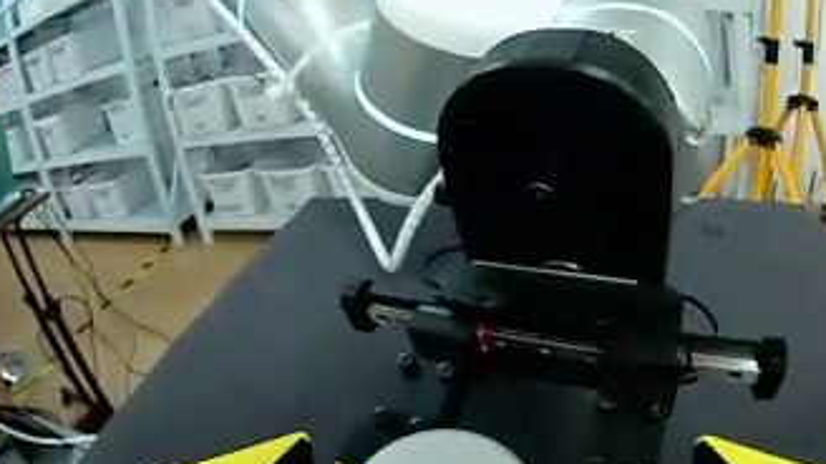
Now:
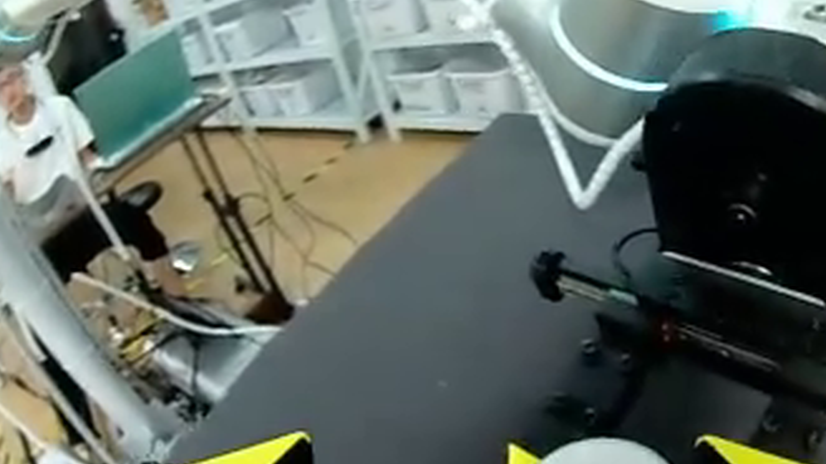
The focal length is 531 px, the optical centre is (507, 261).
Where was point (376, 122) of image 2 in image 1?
[189, 224]
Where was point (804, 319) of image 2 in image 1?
[620, 299]
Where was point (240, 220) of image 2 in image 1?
[62, 325]
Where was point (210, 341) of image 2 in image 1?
[42, 453]
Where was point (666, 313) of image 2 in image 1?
[479, 316]
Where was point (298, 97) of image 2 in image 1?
[113, 198]
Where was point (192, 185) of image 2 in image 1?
[14, 288]
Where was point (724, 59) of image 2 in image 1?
[511, 52]
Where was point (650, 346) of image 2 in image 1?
[469, 357]
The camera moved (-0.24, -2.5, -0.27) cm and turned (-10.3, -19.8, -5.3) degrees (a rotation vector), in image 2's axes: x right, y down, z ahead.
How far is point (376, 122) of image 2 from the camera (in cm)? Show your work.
Match in image 1: (189, 224)
Lens distortion: too large to triangulate
Estimated depth ≈ 265.7 cm
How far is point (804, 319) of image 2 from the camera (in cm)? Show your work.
Match in image 1: (620, 299)
Lens distortion: too large to triangulate
Estimated depth ≈ 13.7 cm
